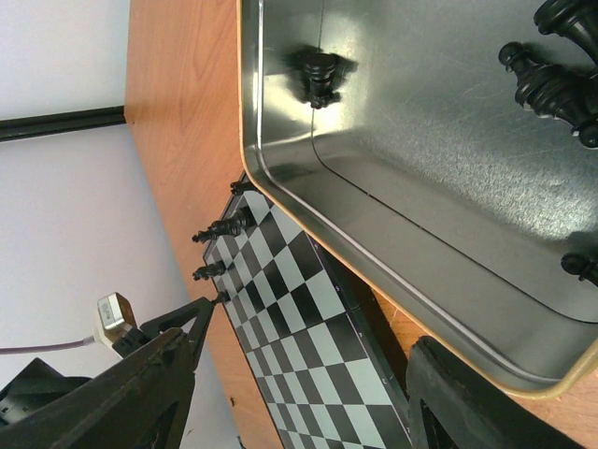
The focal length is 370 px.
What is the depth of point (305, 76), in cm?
21.0
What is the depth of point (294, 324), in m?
0.314
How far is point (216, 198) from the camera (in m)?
0.438
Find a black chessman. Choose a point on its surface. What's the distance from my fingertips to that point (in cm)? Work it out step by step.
Where the fingertips would meet: pixel (304, 347), depth ≈ 9.6 cm
Black chessman: pixel (241, 220), depth ≈ 32.8 cm
Ahead = object depth - fingertip depth = 32.8 - 9.6 = 23.2 cm
Right of the fingertips ≈ -5.2 cm
Down from the fingertips ≈ -3.5 cm
Total distance = √(ahead² + right² + down²) = √(23.2² + (-5.2)² + (-3.5)²) = 24.0 cm
